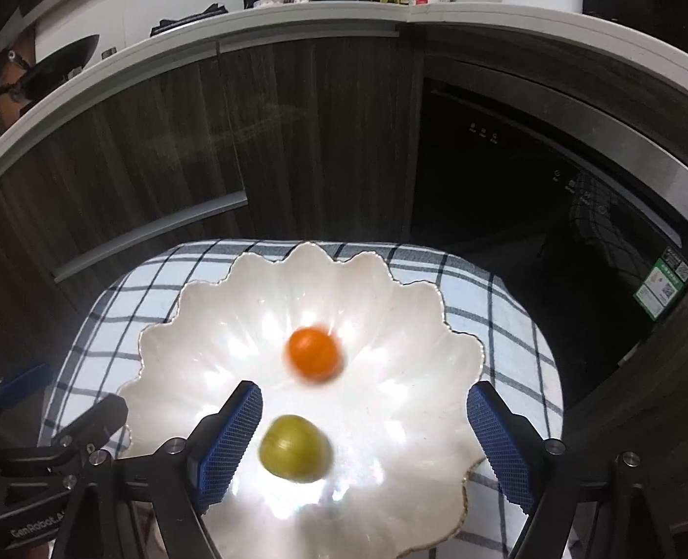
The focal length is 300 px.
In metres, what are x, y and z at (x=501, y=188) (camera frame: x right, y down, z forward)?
(0.262, -0.158, 0.444)

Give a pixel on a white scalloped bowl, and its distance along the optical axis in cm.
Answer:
(203, 324), 26.6 cm

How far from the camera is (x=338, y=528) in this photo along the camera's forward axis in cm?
15.9

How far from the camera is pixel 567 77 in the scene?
237 mm

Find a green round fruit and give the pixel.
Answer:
[294,447]

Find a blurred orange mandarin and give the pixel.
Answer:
[313,353]

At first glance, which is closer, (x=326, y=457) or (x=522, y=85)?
(x=326, y=457)

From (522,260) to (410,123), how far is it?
0.406m

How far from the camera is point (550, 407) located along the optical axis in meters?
0.214

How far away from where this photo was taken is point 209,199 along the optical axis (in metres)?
0.605

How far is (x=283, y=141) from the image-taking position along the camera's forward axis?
58.0 cm

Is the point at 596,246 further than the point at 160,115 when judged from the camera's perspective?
No

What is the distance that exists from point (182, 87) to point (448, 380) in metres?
0.619

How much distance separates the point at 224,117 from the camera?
19.61 inches

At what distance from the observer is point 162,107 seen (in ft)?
1.415

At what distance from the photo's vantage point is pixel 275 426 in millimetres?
190

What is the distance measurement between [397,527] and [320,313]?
198mm

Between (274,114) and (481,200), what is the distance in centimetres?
43.6

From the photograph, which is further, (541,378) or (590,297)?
(590,297)

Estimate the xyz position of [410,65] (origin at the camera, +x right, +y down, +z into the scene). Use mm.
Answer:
(133, -474, 530)
